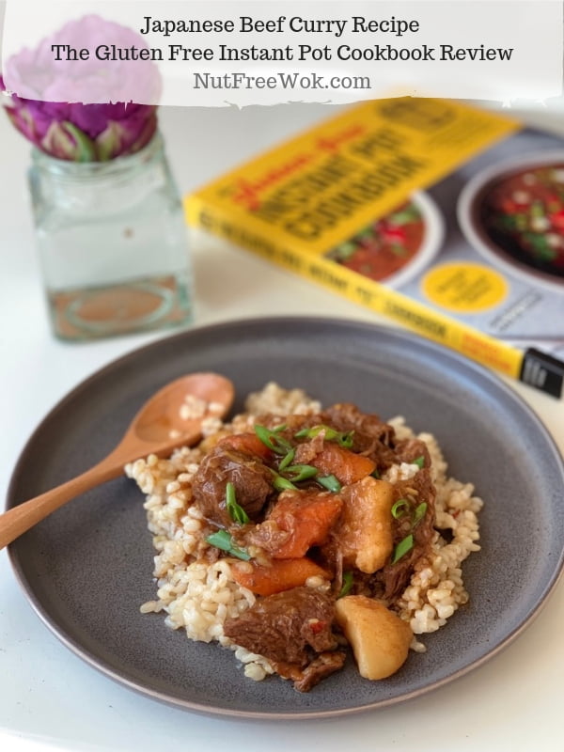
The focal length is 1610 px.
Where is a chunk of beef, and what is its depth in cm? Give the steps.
Position in the image: (419, 532)
Endpoints: (393, 598), (427, 455)
Apparent size = √((427 − 393)² + (598 − 455)²) = 147 px
Real size ≈ 6.4 cm
Distance = focal length × real size / apparent size = 1610 × 6.4 / 147 = 70.1 cm
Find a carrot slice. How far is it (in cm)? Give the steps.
Position in the image: (275, 574)
Endpoints: (233, 578), (324, 571)
Apparent size = √((324 − 233)² + (578 − 571)²) = 91 px
Real size ≈ 3.9 cm
Distance = focal length × real size / apparent size = 1610 × 3.9 / 91 = 69.0 cm
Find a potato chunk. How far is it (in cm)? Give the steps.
Position in the image: (367, 524)
Endpoints: (364, 571), (369, 476)
Apparent size = √((369 − 364)² + (571 − 476)²) = 95 px
Real size ≈ 4.1 cm
Distance = focal length × real size / apparent size = 1610 × 4.1 / 95 = 69.5 cm
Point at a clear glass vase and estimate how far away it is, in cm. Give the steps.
Position in the image: (112, 242)
Endpoints: (93, 162), (131, 331)
Apparent size = √((131 − 93)² + (331 − 162)²) = 173 px
Real size ≈ 9.1 cm
Distance = focal length × real size / apparent size = 1610 × 9.1 / 173 = 84.7 cm
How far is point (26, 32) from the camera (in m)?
0.82
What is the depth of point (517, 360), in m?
0.82
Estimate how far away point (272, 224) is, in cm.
92.1
